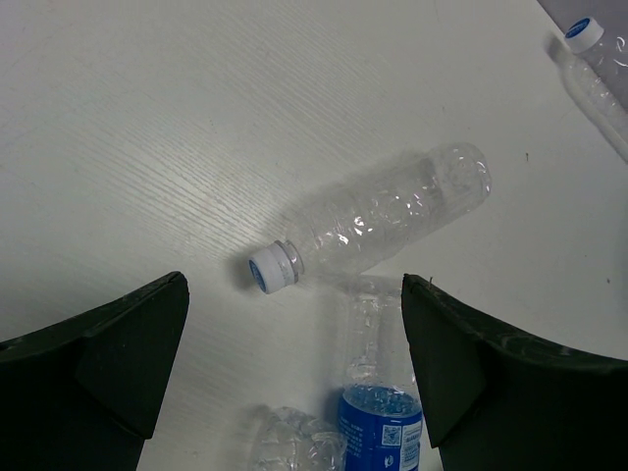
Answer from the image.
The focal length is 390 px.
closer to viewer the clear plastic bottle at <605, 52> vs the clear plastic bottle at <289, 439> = clear plastic bottle at <289, 439>
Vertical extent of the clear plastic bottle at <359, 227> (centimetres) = 6
